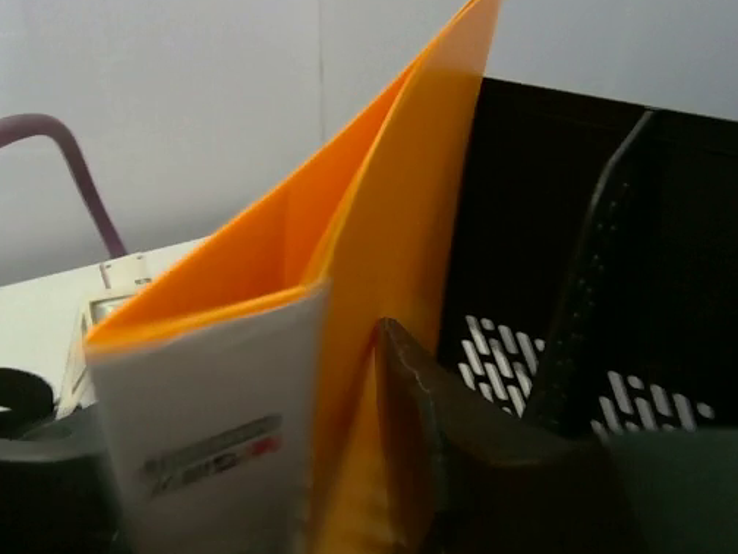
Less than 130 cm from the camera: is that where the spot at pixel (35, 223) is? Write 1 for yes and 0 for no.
1
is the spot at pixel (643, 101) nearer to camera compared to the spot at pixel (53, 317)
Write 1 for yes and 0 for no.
1
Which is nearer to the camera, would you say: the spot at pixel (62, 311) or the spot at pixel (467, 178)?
spot at pixel (467, 178)
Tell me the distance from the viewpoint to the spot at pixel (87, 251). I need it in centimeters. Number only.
64.4
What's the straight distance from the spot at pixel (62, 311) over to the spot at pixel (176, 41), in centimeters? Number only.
29.8
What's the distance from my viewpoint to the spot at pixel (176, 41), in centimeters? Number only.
57.8
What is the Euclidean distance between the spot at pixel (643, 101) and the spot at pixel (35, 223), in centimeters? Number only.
58.5
